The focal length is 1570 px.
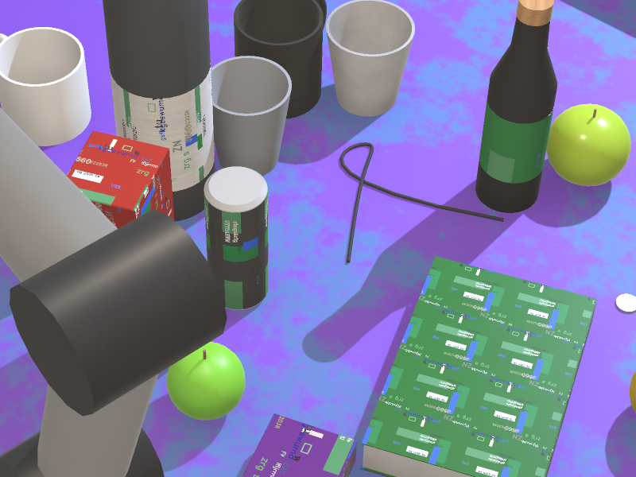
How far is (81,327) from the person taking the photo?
81.1cm

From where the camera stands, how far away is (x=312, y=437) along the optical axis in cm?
126.2

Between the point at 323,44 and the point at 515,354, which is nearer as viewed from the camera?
the point at 515,354

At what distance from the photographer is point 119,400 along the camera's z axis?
0.896m

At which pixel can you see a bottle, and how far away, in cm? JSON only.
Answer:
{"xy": [518, 114], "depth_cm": 138.3}

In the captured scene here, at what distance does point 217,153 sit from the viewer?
1.521 meters

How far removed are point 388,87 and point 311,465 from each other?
1.448 ft

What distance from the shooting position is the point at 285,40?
1587 mm

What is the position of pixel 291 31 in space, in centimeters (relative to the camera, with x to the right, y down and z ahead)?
(-2.7, -20.8, 157.7)

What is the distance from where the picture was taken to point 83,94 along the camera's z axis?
59.60 inches

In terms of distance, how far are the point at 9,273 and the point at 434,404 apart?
0.409 meters

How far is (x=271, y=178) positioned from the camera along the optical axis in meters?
1.500

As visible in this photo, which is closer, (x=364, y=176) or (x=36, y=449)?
(x=36, y=449)

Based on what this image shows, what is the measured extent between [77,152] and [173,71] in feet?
0.753

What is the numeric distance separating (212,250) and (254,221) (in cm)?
5.5

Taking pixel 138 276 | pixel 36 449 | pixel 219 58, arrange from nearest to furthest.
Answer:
pixel 138 276, pixel 36 449, pixel 219 58

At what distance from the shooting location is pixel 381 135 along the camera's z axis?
1.542 meters

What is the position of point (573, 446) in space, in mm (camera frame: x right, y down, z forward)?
(211, 172, 1298)
